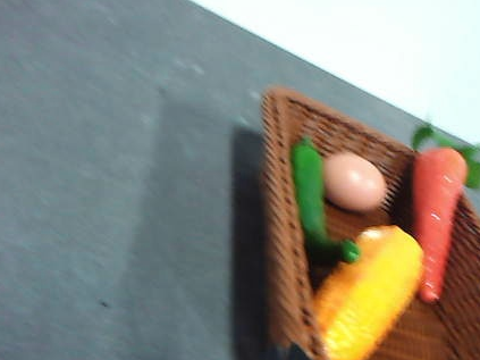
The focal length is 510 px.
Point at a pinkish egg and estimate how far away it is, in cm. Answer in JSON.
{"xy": [353, 182], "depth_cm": 40.0}
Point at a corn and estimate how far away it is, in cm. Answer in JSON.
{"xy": [365, 293], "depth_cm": 27.1}
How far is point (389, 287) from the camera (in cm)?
28.7
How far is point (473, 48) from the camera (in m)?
0.741
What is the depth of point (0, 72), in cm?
34.9
